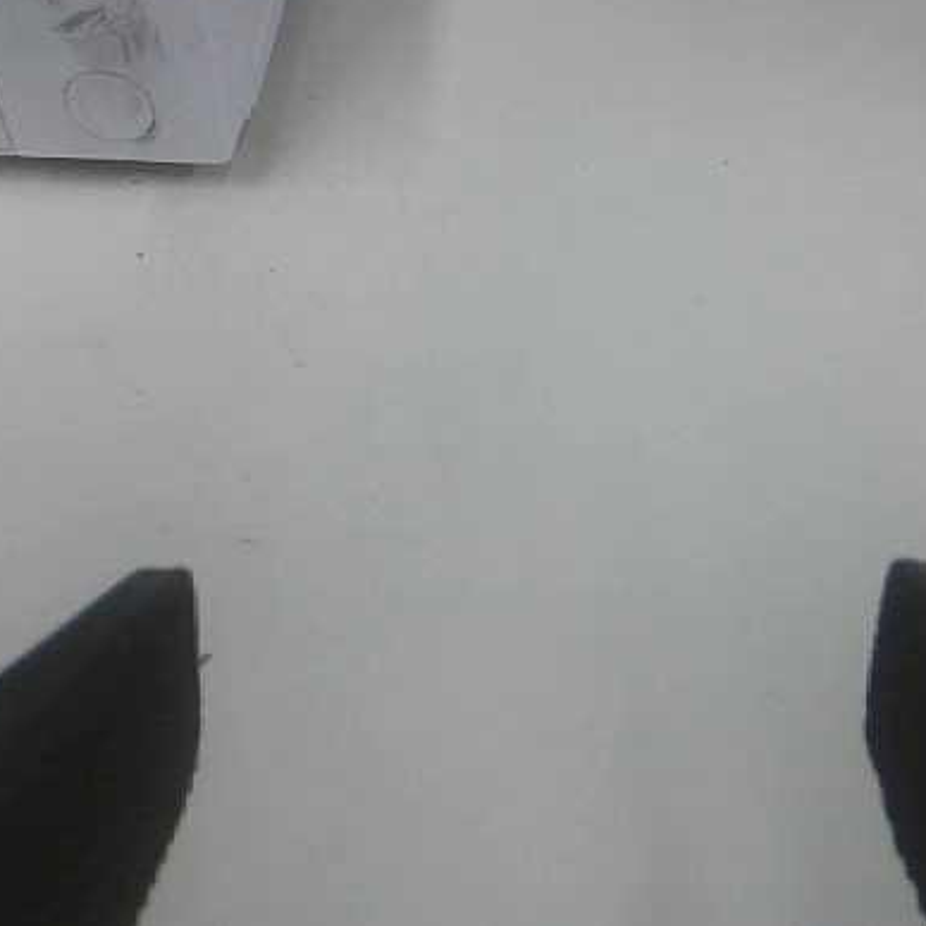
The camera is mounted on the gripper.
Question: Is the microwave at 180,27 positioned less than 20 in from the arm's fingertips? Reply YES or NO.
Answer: YES

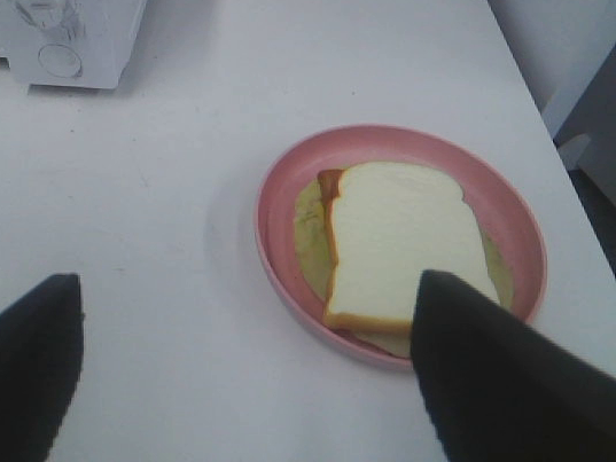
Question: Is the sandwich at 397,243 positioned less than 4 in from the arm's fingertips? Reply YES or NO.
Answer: NO

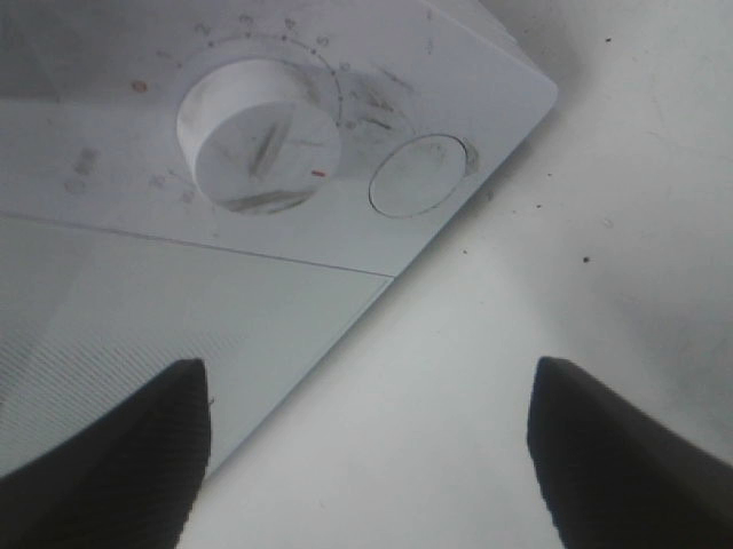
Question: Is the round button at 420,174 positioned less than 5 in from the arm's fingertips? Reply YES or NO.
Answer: YES

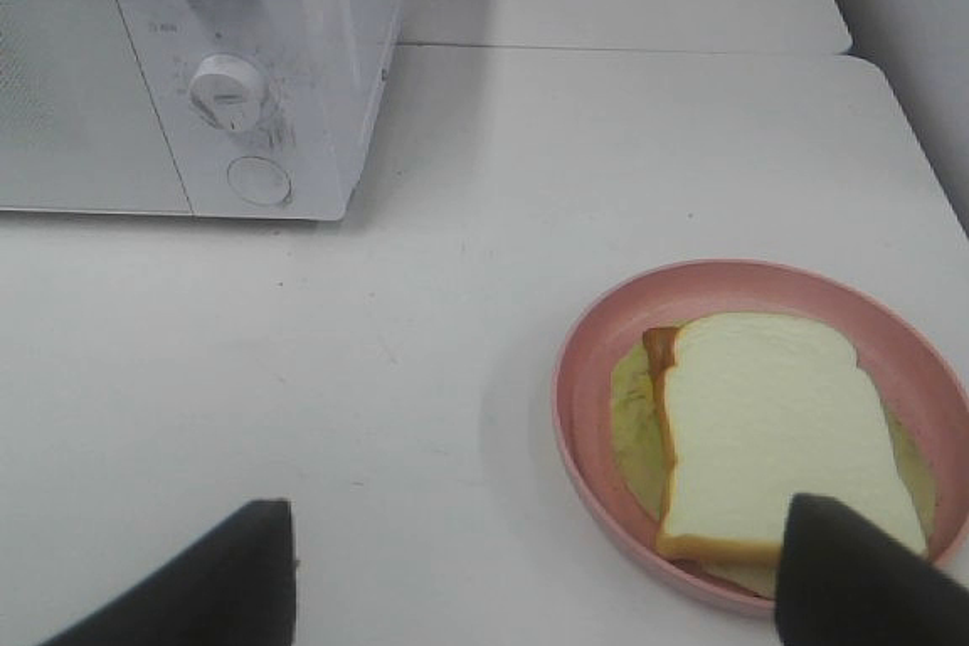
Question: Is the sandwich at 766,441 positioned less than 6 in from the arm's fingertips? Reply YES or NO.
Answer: NO

